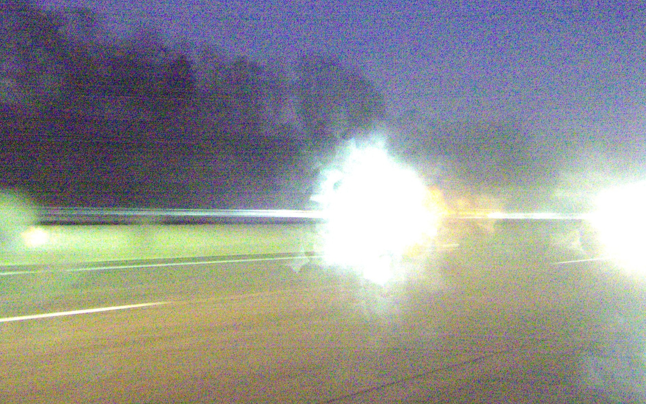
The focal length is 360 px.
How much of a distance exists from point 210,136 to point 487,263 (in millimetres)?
37228

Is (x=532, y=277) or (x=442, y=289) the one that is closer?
(x=442, y=289)

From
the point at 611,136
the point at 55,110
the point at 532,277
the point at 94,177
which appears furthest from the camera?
the point at 55,110

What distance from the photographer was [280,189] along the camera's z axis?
44.3 metres

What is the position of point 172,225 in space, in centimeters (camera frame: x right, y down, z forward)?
(-442, 67, 1051)

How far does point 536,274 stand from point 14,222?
12632 mm

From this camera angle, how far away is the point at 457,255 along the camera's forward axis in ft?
38.8

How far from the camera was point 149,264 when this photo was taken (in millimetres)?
8711

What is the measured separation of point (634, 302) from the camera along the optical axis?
615 cm

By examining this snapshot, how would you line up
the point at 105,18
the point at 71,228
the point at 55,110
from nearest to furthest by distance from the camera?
1. the point at 105,18
2. the point at 71,228
3. the point at 55,110

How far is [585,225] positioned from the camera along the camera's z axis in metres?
23.7

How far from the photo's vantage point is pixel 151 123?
163 feet

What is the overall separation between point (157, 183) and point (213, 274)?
34.5 metres

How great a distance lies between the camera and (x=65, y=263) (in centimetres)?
885

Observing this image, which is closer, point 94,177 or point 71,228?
point 71,228

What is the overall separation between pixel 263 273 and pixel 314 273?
114cm

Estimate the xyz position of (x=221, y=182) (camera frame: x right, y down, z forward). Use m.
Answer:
(-11.87, -2.22, 42.09)

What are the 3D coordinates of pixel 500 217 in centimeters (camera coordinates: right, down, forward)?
(1074, 88, 2209)

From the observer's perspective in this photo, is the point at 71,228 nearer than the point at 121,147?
Yes

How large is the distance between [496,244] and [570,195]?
15992 mm

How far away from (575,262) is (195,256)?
11.2 metres

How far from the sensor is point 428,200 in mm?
33764

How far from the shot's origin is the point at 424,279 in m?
7.80
